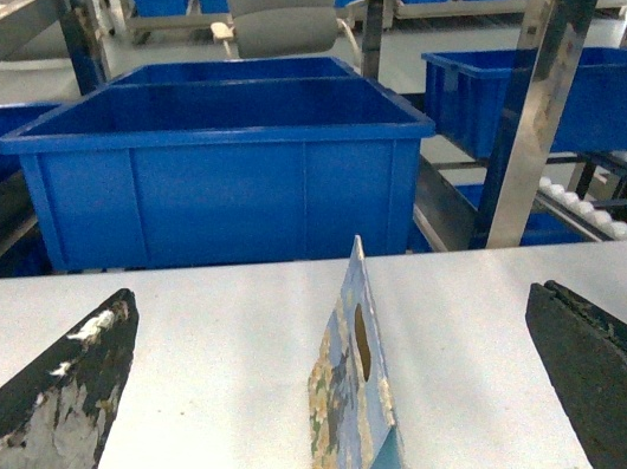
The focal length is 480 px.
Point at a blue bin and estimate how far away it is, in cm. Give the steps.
Position in the image: (191, 174)
Edge pixels: (28, 181), (417, 164)
Apparent span = √((417 - 28)² + (181 - 164)²) = 389 px
Real span ≈ 42.8 cm
Distance from the camera = focal length · real span / apparent span = 480 · 42.8 / 389 = 52.8 cm
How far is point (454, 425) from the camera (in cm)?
35.0
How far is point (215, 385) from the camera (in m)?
0.385
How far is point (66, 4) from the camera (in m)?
0.996
